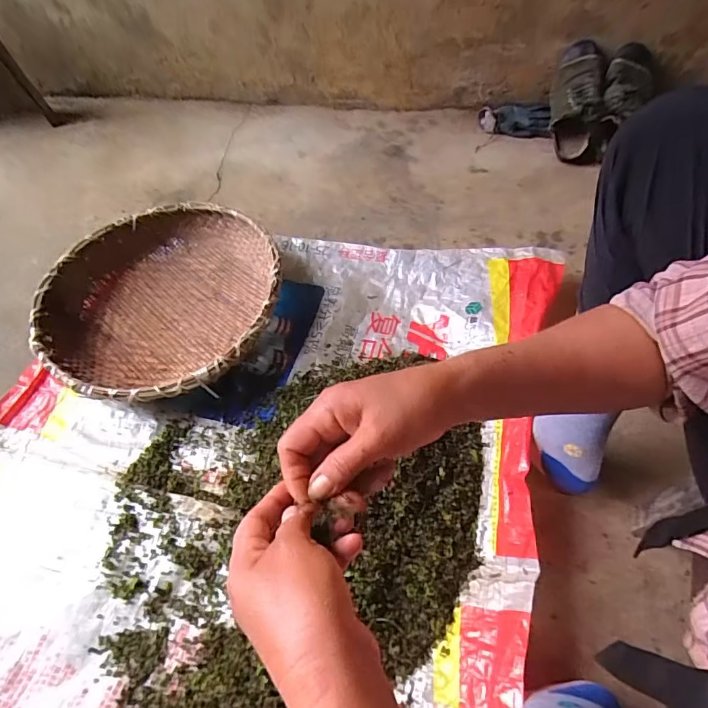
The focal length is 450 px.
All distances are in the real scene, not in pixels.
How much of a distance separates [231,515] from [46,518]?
0.297m

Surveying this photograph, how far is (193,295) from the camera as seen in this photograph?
3.090 feet

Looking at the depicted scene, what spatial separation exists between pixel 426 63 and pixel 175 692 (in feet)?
4.434

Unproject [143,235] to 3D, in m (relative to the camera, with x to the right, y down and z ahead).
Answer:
(-0.447, -0.250, 0.962)

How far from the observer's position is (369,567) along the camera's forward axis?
599 mm

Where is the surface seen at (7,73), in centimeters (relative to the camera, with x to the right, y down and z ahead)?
(-94.2, -76.2, 123.9)

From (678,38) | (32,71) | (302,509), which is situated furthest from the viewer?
(32,71)

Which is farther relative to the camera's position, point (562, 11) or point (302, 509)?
point (562, 11)

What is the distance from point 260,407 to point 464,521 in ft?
1.229

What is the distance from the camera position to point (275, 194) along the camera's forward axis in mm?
1081

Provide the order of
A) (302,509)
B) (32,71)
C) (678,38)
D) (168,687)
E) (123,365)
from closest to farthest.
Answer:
(302,509)
(168,687)
(123,365)
(678,38)
(32,71)

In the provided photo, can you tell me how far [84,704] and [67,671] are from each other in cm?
4.9

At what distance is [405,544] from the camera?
2.033ft

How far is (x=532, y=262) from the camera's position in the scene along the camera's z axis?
828 millimetres

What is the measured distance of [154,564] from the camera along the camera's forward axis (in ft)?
2.151

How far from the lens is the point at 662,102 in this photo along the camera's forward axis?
42.8 centimetres

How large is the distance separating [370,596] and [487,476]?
0.771ft

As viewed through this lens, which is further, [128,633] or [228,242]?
[228,242]

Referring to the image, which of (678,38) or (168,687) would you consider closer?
(168,687)

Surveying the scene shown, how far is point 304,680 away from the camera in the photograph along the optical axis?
19.1cm

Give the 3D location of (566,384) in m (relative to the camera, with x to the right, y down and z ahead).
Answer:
(0.157, 0.022, 0.331)

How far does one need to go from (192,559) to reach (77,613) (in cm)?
16.2

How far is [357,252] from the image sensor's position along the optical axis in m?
0.951
